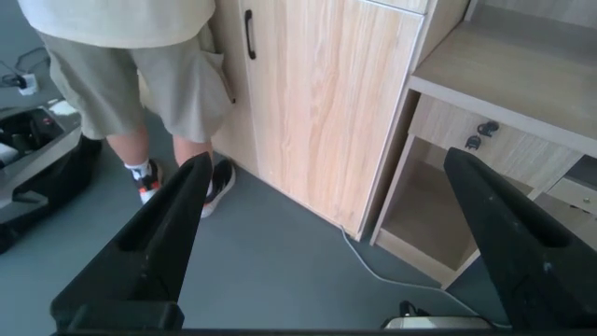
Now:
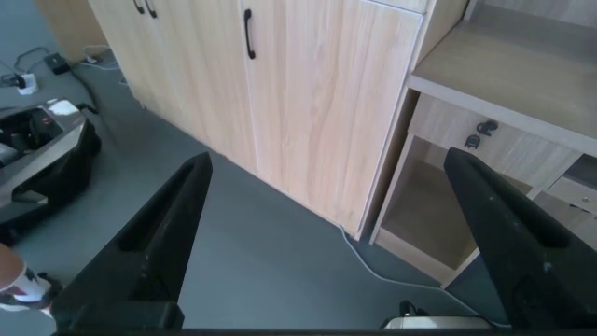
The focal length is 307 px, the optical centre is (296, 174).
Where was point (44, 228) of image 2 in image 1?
[44, 228]
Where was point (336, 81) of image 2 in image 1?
[336, 82]
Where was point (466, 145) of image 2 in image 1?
[467, 146]
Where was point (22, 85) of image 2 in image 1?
[23, 85]
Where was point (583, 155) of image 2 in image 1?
[584, 156]
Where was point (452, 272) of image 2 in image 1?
[453, 272]
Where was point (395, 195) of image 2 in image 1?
[395, 196]
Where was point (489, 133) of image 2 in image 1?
[489, 134]
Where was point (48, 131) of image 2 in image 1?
[48, 131]
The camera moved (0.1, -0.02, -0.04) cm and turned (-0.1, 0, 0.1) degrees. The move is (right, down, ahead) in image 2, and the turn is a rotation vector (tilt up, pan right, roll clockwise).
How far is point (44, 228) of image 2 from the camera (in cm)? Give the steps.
In image 1: (44, 228)
Lens distortion: small
With the camera's turn undone = (44, 228) rotated by (0.1, 0, -0.1) degrees = (44, 228)
Parallax in x = 44 − 44 = 0 px, too small to triangulate
Depth ≈ 104.4 cm
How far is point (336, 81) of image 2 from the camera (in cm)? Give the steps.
In image 1: (336, 82)
Lens distortion: small
With the camera's turn undone = (336, 82) rotated by (0.1, 0, -0.1) degrees = (336, 81)
Parallax in x = 336 − 336 = 0 px, too small to triangulate
Depth ≈ 67.4 cm
